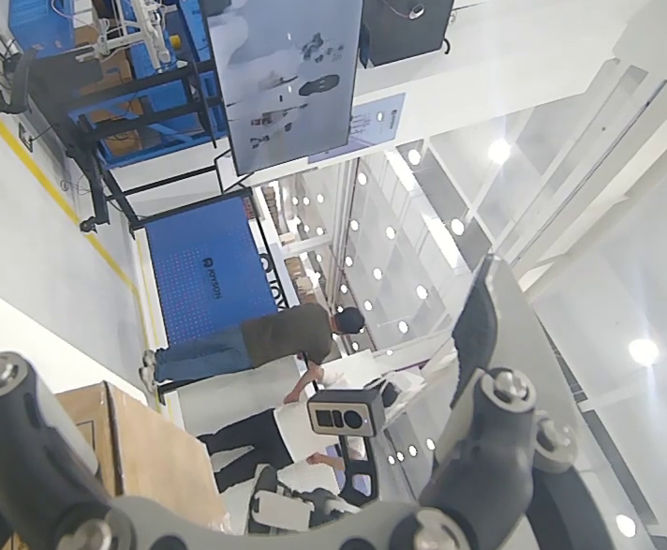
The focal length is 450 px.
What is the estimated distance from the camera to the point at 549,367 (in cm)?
9.5

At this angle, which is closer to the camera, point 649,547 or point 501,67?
point 501,67

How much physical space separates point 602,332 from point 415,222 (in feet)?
8.016

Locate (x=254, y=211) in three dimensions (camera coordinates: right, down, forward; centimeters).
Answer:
(-69.7, -56.1, 391.0)

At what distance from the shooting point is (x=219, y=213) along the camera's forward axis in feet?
12.784

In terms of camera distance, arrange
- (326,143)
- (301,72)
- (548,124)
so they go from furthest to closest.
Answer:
(548,124)
(326,143)
(301,72)

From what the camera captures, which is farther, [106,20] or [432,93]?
[432,93]

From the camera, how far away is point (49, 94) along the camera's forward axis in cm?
202.3

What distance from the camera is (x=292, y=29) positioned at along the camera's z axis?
2.100 metres

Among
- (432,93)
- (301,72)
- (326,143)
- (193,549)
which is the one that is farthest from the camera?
(432,93)

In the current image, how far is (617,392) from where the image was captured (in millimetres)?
5486

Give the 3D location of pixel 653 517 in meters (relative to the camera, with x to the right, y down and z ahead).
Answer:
(3.427, 2.599, 5.251)

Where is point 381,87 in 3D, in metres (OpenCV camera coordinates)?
(0.359, -1.377, 3.289)

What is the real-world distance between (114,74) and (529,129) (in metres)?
4.282

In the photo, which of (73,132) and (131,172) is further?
(131,172)

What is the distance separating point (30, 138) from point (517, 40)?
11.414 feet

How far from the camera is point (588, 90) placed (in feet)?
14.292

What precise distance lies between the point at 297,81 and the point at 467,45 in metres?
1.748

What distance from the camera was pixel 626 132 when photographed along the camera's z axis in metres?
4.320

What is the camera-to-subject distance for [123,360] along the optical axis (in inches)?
104.28

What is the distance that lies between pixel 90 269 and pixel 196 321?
1090mm

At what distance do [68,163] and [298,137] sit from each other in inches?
57.74

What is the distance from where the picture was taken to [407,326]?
6.914 m
